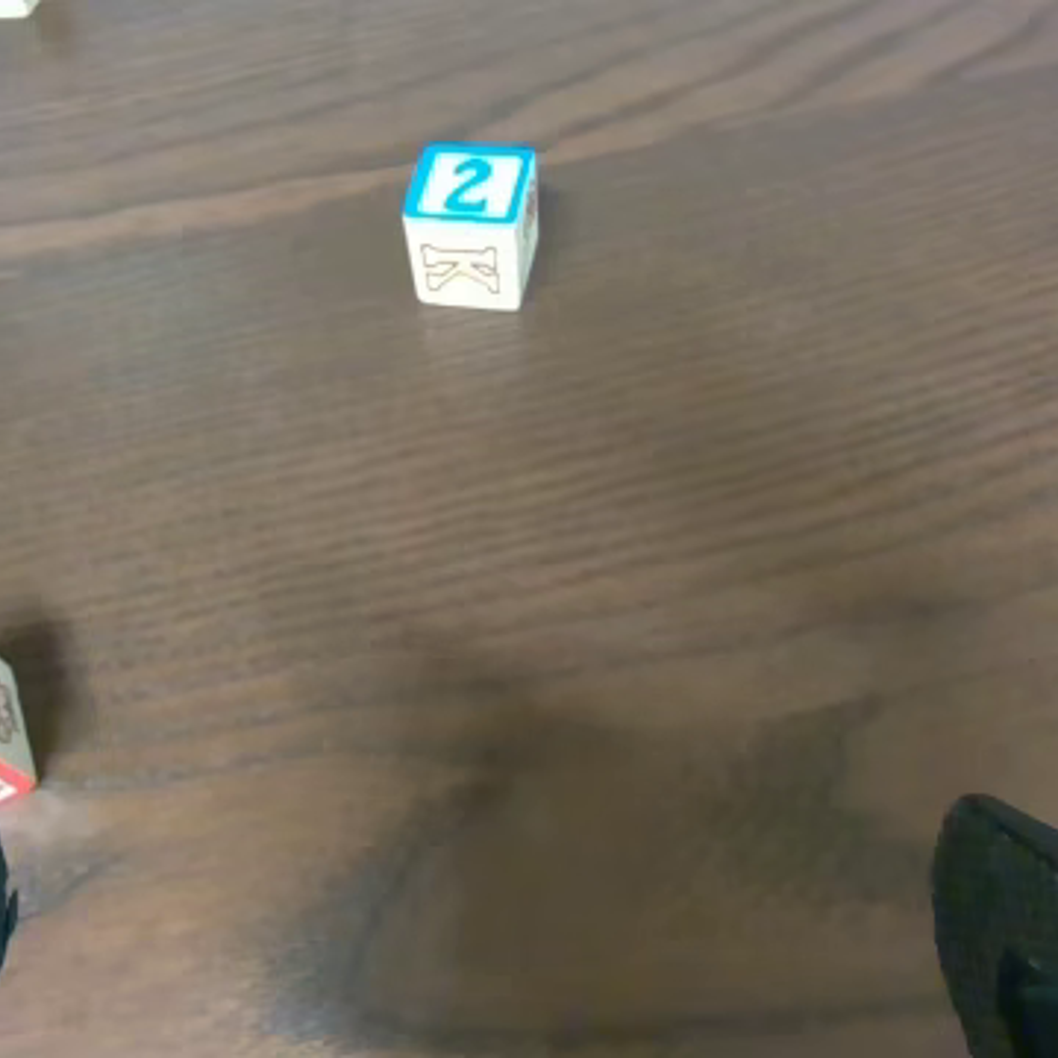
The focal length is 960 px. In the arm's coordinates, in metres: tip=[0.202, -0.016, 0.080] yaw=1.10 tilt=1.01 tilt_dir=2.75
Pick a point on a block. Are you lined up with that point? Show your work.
Block: at (468, 210)
Going straight down, the gripper lands at: (514, 994)
Offset right in the image ~ -0.005 m
Offset up in the image ~ 0.171 m
Image right, in the arm's axes = (cos(yaw), sin(yaw)) = (cos(1.10), sin(1.10)) = (0.454, 0.891)
Image up, in the arm's axes = (-sin(yaw), cos(yaw)) = (-0.891, 0.454)
Move = offset right * image right + offset up * image up = -0.005 * (0.454, 0.891) + 0.171 * (-0.891, 0.454) = (-0.155, 0.073) m
New position = tip + move = (0.202, -0.016) + (-0.155, 0.073) = (0.047, 0.057) m
Length of the move = sqrt((-0.155)**2 + 0.073**2) = 0.171 m
Lined up (within 0.02 m)? 0.171 >= 0.02, so no
